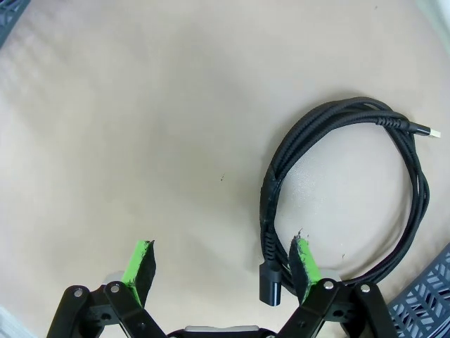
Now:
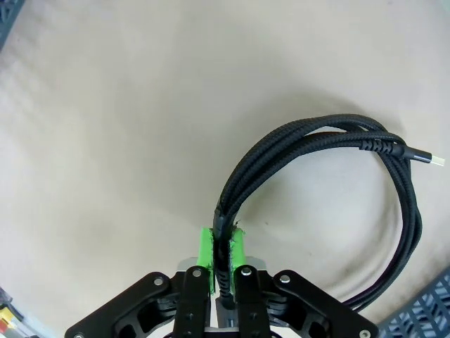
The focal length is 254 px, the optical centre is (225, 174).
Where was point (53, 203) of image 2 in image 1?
[49, 181]
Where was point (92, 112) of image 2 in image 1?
[106, 85]
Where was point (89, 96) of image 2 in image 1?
[105, 69]
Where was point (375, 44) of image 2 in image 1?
[369, 40]
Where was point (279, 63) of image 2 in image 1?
[287, 50]
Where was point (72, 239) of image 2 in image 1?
[65, 222]
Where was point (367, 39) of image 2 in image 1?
[362, 36]
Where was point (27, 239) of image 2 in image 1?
[15, 224]
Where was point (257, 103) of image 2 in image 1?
[267, 84]
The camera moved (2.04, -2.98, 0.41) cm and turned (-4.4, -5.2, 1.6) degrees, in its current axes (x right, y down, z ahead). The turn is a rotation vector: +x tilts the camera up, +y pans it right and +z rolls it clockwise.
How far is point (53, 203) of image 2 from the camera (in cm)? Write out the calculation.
Same point in image 1: (49, 181)
Lens distortion: too large to triangulate
Depth ≈ 18.5 cm
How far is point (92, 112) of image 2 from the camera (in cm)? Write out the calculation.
Same point in image 1: (106, 85)
Lens distortion: too large to triangulate
Depth ≈ 15.4 cm
